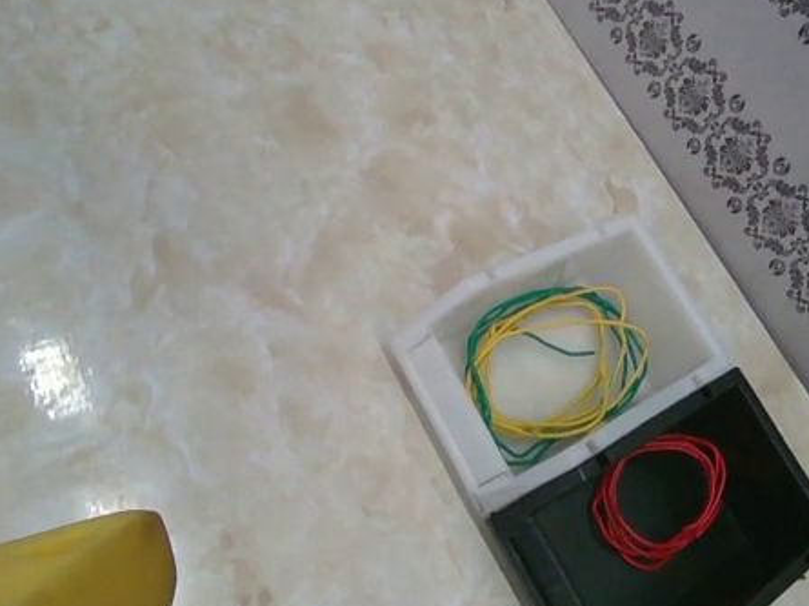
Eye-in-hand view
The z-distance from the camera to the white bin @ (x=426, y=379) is forty-three centimetres.
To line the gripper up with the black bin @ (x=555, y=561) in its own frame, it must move twenty-four centimetres down.
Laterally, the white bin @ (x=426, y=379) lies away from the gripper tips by five centimetres to the left.
